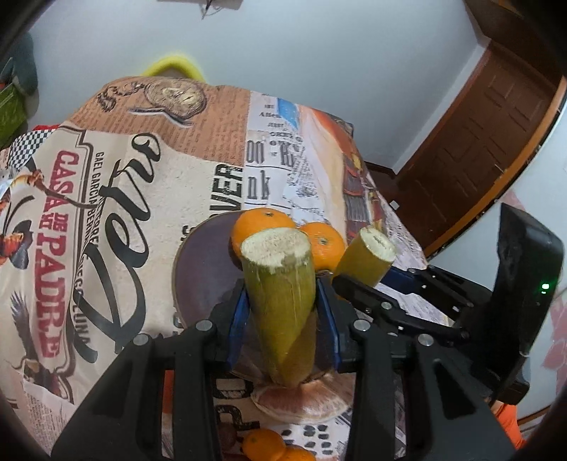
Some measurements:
**please estimate depth for the spot at pixel (363, 140)
a. 0.8 m
b. 1.6 m**
b

**Which one is closer up, the spot at pixel (385, 125) or the spot at pixel (153, 345)?
a. the spot at pixel (385, 125)
b. the spot at pixel (153, 345)**
b

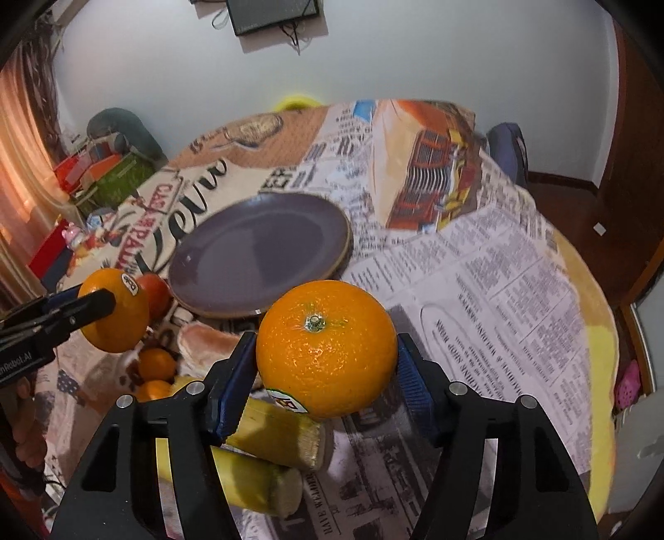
**please estimate depth for the spot at pixel (313, 133)
a. 0.4 m
b. 0.8 m
c. 0.3 m**
a

**Which one is closer up, the spot at pixel (411, 379) or the spot at pixel (280, 86)?
a. the spot at pixel (411, 379)
b. the spot at pixel (280, 86)**
a

